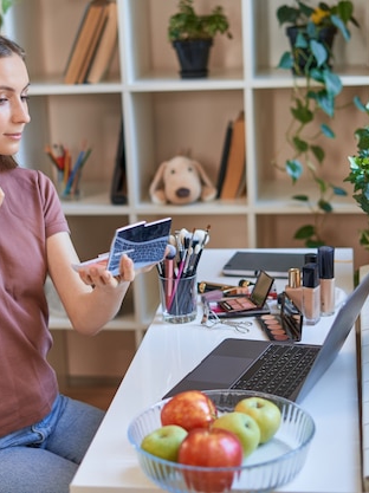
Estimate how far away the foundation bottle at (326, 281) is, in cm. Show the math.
Opposite edges: (325, 245), (327, 315)
True size ≈ 14.2 cm
Size in pixels = √((327 - 325)² + (315 - 245)²) = 70 px
Focal length ≈ 940 px
Depth = focal length × true size / size in pixels = 940 × 14.2 / 70 = 190.7 cm
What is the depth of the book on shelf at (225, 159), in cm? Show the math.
Opposite edges: (231, 120), (217, 198)
True size ≈ 26.2 cm
Size in pixels = √((231 - 217)² + (198 - 120)²) = 79 px
Depth = focal length × true size / size in pixels = 940 × 26.2 / 79 = 311.7 cm
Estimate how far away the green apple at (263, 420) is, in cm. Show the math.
Opposite edges: (242, 399), (272, 438)
True size ≈ 6.8 cm
Size in pixels = √((272 - 242)² + (438 - 399)²) = 49 px
Depth = focal length × true size / size in pixels = 940 × 6.8 / 49 = 130.4 cm
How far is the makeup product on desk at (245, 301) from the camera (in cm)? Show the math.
Opposite edges: (209, 315), (273, 276)
True size ≈ 15.4 cm
Size in pixels = √((273 - 209)² + (315 - 276)²) = 75 px
Depth = focal length × true size / size in pixels = 940 × 15.4 / 75 = 193.0 cm
